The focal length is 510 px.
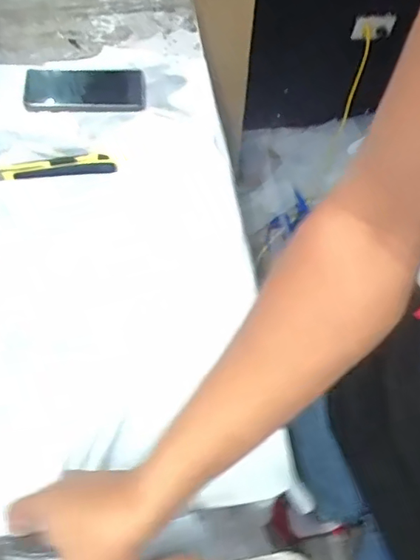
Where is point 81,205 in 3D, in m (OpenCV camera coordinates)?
(-0.169, -0.098, 0.672)

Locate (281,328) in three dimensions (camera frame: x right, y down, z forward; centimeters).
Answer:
(4.5, 3.1, 32.6)

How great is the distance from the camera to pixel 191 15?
0.817m

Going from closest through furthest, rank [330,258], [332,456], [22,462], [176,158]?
[330,258]
[332,456]
[176,158]
[22,462]

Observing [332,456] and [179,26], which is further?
[179,26]

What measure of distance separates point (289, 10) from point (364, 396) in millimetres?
1312

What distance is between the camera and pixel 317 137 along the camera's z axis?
1.695 m

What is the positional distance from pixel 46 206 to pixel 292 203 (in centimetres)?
108.4

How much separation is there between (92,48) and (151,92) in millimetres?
141

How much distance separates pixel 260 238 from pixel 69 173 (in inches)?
36.71

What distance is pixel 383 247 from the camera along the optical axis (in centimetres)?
31.1

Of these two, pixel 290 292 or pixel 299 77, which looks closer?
pixel 290 292

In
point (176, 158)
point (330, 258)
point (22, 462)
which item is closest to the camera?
point (330, 258)

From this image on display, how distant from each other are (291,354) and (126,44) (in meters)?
0.637

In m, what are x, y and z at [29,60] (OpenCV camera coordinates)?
(-0.269, -0.326, 0.751)

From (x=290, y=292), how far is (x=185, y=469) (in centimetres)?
13.7

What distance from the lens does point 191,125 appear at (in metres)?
0.711

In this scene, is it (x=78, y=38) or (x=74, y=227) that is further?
(x=78, y=38)

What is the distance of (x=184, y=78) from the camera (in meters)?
0.752

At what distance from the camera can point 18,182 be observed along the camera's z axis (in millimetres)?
644

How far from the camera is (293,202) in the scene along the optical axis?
1.626 metres

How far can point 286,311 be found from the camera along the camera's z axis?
324mm

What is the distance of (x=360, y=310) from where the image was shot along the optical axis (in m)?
0.326
